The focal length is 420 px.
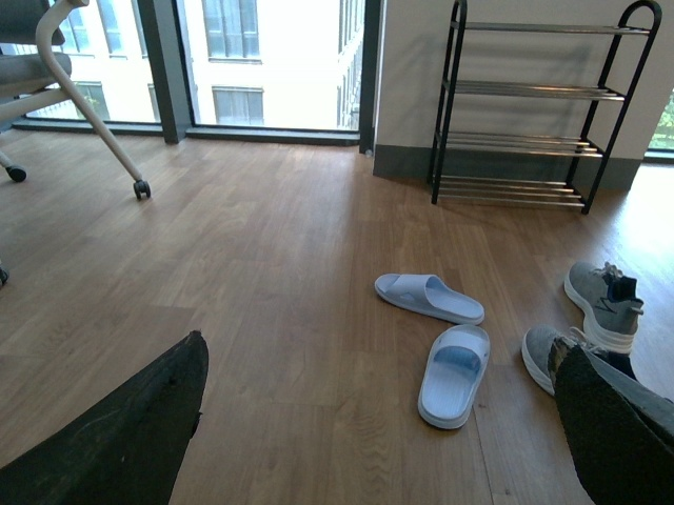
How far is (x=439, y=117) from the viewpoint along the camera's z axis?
132.3 centimetres

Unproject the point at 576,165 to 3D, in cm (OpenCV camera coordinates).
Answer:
(78.1, -30.0, 135.7)

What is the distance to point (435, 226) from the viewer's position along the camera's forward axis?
3.879ft

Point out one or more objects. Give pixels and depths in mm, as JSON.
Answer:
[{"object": "caster", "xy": [140, 188], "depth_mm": 1346}]

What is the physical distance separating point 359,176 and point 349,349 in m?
0.851

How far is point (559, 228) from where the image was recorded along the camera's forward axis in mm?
1166

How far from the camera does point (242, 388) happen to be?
711 mm

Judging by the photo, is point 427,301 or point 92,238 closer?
point 427,301

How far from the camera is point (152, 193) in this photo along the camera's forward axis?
140.1 centimetres

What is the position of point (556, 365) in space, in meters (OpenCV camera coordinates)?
(0.052, 0.025, 0.098)

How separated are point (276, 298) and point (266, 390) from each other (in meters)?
0.248

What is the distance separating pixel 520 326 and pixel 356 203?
2.103 ft

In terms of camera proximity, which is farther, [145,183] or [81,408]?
[145,183]

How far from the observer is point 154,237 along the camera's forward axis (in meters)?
1.158

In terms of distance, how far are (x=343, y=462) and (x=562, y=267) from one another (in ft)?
2.358

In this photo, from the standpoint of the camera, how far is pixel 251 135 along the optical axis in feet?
6.003

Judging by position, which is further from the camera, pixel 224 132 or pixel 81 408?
pixel 224 132

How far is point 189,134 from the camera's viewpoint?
1866 millimetres
